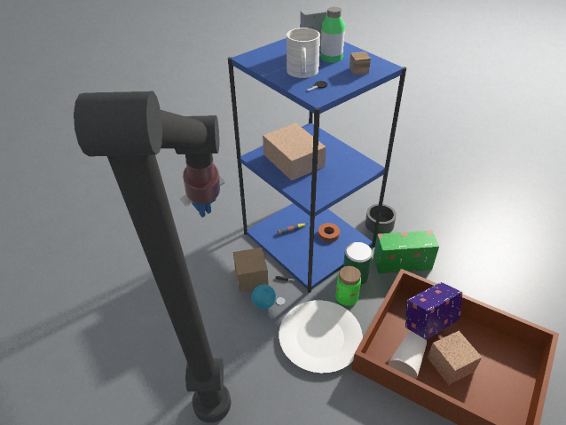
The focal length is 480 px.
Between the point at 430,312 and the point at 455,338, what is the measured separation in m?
0.101

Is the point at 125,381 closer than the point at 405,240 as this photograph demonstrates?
Yes

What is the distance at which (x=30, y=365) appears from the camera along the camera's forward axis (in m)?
1.186

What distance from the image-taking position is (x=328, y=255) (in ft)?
4.674

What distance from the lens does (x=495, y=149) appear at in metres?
1.830

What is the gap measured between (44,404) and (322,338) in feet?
2.221

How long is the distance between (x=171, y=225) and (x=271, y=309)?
2.415 ft

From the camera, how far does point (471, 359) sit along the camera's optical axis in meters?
1.108

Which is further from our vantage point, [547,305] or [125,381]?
[547,305]

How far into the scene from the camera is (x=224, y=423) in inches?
42.41

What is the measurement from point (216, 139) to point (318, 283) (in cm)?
66.6

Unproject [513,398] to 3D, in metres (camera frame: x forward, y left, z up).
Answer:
(1.109, -0.533, -0.431)

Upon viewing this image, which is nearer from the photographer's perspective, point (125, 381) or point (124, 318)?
point (125, 381)

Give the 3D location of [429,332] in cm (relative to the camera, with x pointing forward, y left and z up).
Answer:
(114.2, -35.0, -28.6)

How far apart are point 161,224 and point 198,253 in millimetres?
872

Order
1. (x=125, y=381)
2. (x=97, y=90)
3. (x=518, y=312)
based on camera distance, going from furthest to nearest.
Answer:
(x=97, y=90) > (x=518, y=312) > (x=125, y=381)

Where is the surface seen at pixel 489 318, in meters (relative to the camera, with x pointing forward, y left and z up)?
(1.229, -0.529, -0.273)

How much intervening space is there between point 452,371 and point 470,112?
50.48 inches

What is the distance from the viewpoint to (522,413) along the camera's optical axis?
108.5cm

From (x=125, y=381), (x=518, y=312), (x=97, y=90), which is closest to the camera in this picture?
(x=125, y=381)

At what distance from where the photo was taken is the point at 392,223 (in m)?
1.487

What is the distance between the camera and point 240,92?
2169 millimetres

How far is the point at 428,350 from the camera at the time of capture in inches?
47.40
